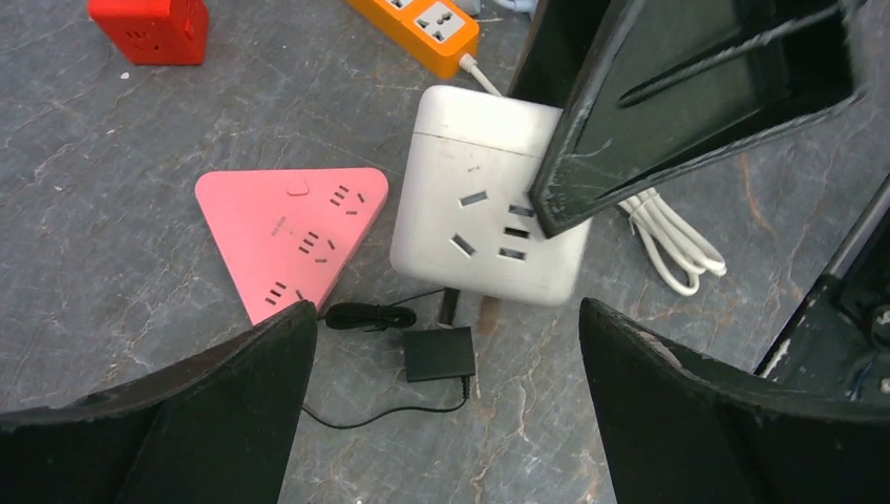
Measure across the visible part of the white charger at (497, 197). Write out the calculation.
Physical span: about 5.5 cm
Endpoints: (478, 292), (517, 99)
Apparent span = sqrt((517 - 478)^2 + (292 - 99)^2) = 197 px
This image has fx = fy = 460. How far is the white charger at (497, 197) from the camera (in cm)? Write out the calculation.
Depth = focal length * physical span / apparent span = 460 * 5.5 / 197 = 12.8 cm
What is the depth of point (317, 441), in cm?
31.6
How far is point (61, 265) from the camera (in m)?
0.337
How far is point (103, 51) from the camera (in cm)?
39.4
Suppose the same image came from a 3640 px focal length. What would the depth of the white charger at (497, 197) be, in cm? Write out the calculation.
Depth = focal length * physical span / apparent span = 3640 * 5.5 / 197 = 101.6 cm
